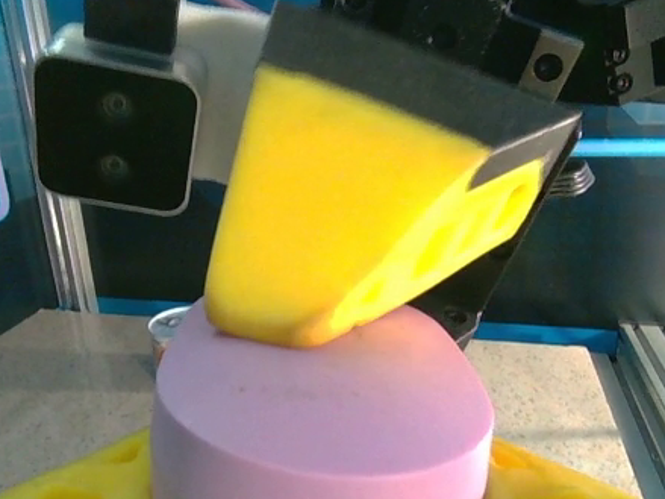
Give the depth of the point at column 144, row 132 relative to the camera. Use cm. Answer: It's 15.3 centimetres away.
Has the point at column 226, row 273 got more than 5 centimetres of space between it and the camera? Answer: yes
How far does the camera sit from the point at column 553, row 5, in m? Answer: The depth is 0.205 metres.
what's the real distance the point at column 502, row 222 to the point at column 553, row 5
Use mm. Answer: That's roughly 140 millimetres.
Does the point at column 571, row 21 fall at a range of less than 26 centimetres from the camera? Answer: yes
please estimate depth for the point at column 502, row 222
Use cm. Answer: Roughly 10.1 centimetres.
